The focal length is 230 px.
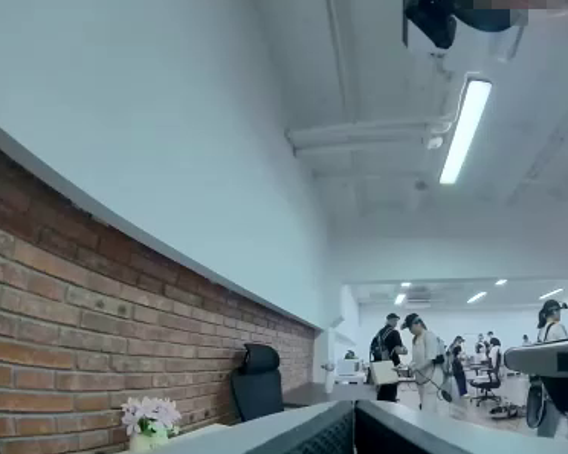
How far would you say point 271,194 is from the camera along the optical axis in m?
1.68

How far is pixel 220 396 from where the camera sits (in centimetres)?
103.6

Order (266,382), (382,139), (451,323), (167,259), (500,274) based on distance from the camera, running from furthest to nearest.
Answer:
(451,323) > (500,274) > (382,139) > (266,382) > (167,259)

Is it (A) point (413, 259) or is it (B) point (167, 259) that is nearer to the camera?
(B) point (167, 259)

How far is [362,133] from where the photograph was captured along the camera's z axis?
1849 mm

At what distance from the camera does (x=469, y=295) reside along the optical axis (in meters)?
3.65

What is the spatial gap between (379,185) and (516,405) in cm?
398.5

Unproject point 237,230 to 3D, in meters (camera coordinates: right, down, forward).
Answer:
(-0.239, 0.013, 1.236)

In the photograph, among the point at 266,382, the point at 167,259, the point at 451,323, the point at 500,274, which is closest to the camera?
the point at 167,259

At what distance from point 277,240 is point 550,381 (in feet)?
5.39

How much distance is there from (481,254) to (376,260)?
1600 millimetres

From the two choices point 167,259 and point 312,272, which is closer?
point 167,259

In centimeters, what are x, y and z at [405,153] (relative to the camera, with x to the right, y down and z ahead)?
(124.3, -85.2, 228.9)

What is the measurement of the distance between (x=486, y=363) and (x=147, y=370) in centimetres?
537.7

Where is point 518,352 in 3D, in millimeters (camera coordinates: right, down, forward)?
(229, 113, 128)

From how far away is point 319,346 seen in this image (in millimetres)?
2743

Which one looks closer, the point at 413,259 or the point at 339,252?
the point at 413,259

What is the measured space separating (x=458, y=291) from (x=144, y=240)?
5229mm

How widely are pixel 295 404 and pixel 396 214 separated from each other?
301.1cm

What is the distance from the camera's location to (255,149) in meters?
1.50

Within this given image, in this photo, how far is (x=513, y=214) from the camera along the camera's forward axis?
8.394 ft

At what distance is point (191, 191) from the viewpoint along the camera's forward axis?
0.95 m

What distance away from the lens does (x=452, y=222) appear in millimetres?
2912
